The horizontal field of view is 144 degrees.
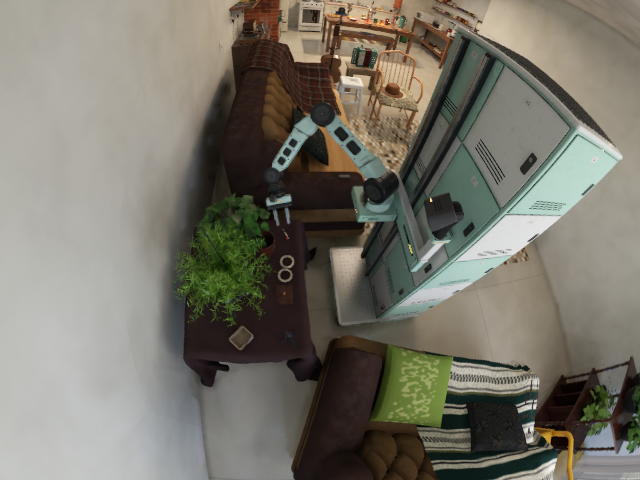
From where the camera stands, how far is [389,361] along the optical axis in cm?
114.3

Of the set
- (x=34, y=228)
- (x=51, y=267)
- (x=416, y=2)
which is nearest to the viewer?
(x=34, y=228)

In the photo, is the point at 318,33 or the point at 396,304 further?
the point at 318,33

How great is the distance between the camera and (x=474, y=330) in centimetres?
178.2

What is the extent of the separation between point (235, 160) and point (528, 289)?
292.2 centimetres

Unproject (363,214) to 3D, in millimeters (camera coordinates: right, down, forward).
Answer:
(187, -110, 1079)

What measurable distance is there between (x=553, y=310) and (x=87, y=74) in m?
3.912

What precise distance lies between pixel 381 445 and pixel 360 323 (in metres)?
0.835

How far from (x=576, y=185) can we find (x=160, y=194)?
1.735 metres

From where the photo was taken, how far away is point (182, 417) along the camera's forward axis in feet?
3.461

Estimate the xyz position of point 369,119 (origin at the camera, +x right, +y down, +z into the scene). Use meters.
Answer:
(0.640, -1.557, 2.997)

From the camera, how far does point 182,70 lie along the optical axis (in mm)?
1237

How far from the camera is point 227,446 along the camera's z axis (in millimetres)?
1224

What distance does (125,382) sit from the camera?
2.204 feet

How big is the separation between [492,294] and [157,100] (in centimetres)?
291.9

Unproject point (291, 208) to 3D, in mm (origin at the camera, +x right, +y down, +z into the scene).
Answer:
(-184, -204, 1632)

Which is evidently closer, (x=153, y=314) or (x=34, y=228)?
(x=34, y=228)

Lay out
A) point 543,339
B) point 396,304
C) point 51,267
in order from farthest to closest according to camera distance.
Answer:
point 543,339 > point 396,304 > point 51,267

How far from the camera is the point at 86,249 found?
0.585 m

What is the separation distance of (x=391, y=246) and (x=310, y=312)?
2.608ft

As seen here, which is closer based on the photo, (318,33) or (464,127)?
(464,127)

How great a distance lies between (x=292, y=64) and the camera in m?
2.517

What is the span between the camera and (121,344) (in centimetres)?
71.3
